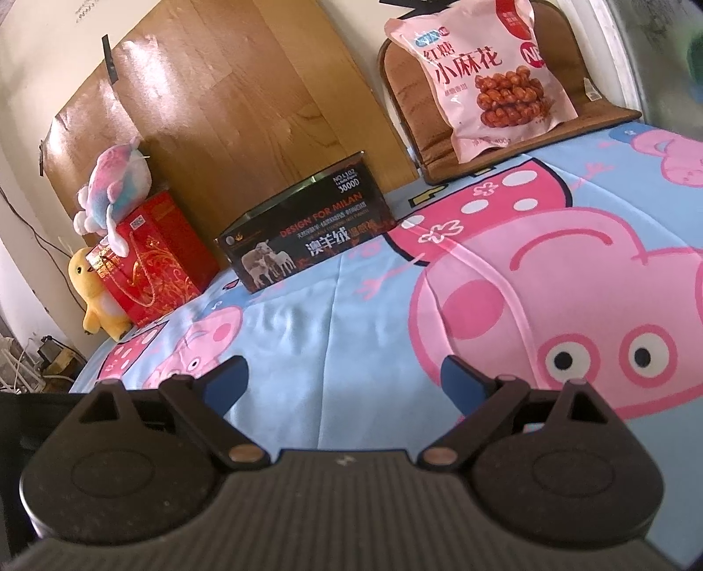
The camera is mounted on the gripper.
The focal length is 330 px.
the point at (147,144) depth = 20 inches
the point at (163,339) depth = 17 inches
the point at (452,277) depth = 9 inches
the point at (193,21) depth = 15 inches
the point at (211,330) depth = 14 inches
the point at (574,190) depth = 9 inches
